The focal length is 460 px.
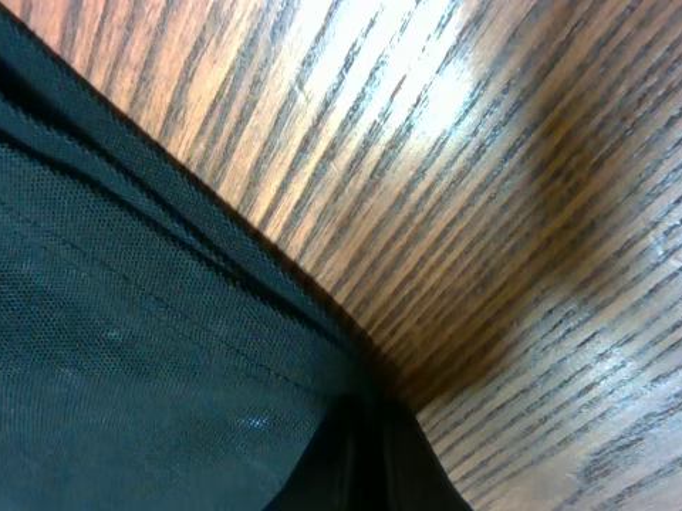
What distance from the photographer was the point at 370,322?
8.9 centimetres

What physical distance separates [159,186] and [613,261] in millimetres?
80

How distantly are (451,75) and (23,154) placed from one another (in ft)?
0.264

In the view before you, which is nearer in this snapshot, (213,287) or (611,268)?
(611,268)

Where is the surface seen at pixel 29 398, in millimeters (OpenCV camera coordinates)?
(-78, 36, 119)

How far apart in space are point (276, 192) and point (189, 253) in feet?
0.070

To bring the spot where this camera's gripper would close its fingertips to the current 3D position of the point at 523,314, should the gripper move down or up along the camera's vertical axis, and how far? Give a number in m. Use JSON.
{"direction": "up", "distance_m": 0.024}

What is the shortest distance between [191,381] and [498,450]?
6.6 centimetres

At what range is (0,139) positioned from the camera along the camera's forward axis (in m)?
0.092

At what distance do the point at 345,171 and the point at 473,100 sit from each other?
23 millimetres

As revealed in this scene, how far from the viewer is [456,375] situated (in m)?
0.087

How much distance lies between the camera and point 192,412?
10.8 centimetres

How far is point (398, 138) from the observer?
72 mm

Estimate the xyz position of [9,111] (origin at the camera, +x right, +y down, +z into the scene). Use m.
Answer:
(-0.061, -0.027, 0.088)

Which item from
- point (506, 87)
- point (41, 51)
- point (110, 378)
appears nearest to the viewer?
point (506, 87)

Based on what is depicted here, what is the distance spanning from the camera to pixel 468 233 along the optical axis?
0.074 meters

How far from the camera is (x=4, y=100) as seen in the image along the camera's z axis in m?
0.088

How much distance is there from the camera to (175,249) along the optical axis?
90 mm

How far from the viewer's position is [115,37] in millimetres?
81

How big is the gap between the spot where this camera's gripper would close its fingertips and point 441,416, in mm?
15

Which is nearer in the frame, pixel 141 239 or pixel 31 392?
pixel 141 239

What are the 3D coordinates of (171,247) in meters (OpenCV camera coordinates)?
(-0.032, -0.002, 0.090)

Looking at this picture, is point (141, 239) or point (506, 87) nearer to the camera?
point (506, 87)

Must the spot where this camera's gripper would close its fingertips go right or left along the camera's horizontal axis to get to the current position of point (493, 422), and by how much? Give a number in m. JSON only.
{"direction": "right", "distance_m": 0.025}

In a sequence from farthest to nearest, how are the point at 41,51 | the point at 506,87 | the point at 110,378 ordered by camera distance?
the point at 110,378 > the point at 41,51 > the point at 506,87

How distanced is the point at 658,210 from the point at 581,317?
0.81 inches

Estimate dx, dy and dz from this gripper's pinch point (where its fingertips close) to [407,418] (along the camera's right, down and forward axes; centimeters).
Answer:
(0.6, -0.6, -1.4)
